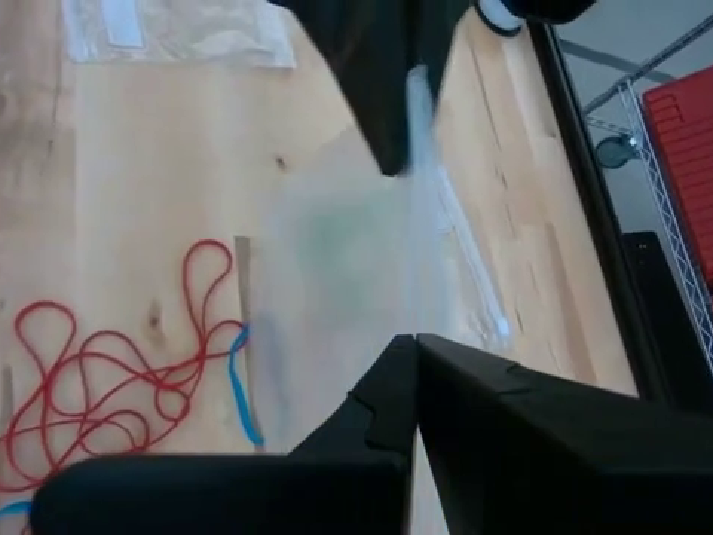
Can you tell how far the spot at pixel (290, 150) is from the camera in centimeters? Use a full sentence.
Relative to the camera, the spot at pixel (290, 150) sits at a depth of 35.6 cm.
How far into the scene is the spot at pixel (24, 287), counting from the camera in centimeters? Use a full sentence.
Relative to the camera, the spot at pixel (24, 287) sits at a depth of 25.6 cm.
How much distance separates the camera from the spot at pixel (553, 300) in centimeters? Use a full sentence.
From the viewpoint of this photo, the spot at pixel (553, 300) is 42.8 cm away.
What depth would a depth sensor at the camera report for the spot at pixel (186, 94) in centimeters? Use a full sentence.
The spot at pixel (186, 94) appears at a camera distance of 33.3 cm.
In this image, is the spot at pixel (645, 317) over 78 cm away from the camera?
No
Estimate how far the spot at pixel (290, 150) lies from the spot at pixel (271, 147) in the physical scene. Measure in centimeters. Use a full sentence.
The spot at pixel (271, 147) and the spot at pixel (290, 150) sit about 1.5 cm from each other.
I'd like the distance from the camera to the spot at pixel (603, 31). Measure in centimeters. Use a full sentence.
From the lens, the spot at pixel (603, 31) is about 215.1 cm away.
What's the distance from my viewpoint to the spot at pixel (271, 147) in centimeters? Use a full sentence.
The z-distance from the camera to the spot at pixel (271, 147) is 34.9 cm.
